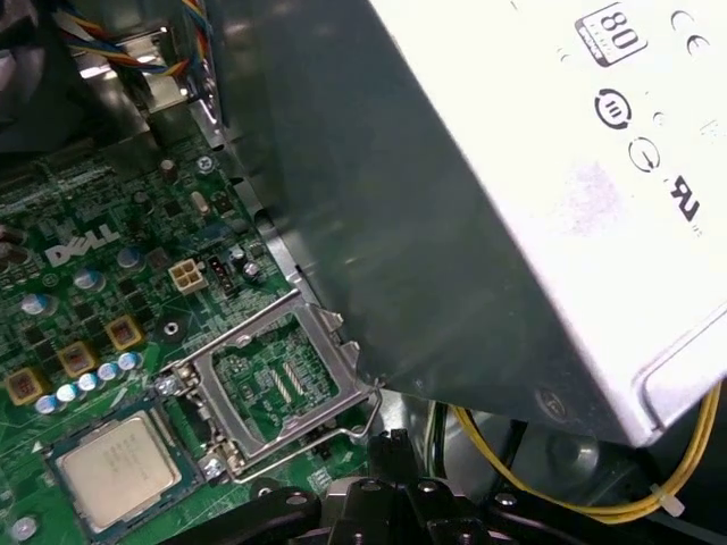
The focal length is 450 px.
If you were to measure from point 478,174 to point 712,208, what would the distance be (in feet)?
0.127

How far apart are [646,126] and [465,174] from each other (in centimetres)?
3.1

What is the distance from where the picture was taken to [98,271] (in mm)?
175

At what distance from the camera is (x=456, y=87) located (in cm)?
6.1

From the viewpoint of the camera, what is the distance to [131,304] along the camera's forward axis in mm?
177

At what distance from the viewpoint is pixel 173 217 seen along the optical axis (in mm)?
187

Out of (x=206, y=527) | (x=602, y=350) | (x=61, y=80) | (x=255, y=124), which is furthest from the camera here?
(x=255, y=124)

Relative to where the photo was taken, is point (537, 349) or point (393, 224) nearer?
point (537, 349)

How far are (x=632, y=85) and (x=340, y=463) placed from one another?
16.4 cm

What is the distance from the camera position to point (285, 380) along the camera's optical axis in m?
0.186

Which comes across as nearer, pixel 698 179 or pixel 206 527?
pixel 698 179

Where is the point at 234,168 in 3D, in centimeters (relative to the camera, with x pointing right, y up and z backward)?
(-5.8, 5.1, -20.5)

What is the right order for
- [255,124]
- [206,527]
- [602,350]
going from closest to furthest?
[602,350], [206,527], [255,124]

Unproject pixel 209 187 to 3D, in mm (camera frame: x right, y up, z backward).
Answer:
(-65, 40, -193)

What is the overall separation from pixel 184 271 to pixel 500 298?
137 mm

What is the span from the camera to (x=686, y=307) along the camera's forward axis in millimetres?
64

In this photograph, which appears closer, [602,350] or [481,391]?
[602,350]

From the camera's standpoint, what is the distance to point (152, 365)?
175 millimetres

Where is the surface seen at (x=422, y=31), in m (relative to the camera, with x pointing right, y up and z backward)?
(0.008, 0.035, -0.062)

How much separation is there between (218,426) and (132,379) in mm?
38

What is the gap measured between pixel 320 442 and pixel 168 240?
4.05 inches

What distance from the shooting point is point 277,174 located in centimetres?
15.4

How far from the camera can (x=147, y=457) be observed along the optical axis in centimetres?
16.4
